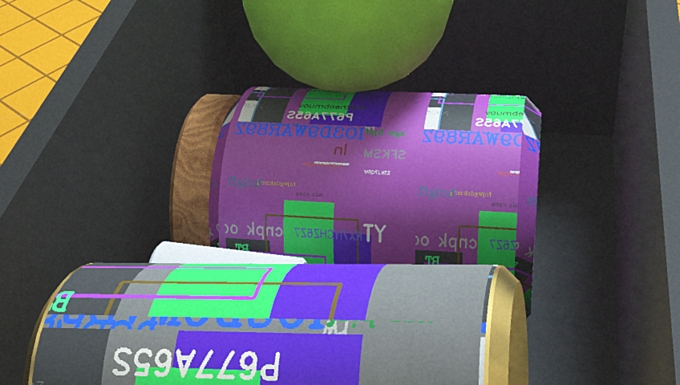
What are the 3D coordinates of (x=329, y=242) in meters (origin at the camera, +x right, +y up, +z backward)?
(-0.004, -0.017, -0.362)

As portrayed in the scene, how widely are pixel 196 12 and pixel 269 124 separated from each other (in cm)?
10.0

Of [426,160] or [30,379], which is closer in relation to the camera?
[30,379]

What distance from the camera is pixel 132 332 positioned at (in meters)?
0.261

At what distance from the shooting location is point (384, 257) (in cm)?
36.0

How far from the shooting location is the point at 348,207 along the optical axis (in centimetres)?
35.9

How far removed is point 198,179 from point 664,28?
0.543 feet

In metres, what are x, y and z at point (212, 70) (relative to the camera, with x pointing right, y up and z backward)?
(-0.057, 0.055, -0.477)

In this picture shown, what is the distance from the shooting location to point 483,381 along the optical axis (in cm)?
23.5

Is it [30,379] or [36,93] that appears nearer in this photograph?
[30,379]

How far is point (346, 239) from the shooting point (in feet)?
1.183

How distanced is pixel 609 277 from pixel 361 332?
0.663 ft

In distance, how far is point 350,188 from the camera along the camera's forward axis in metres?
0.359

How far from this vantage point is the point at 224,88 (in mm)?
496

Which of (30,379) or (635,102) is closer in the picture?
(30,379)

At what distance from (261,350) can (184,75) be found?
213mm

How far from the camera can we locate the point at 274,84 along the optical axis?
0.505 m
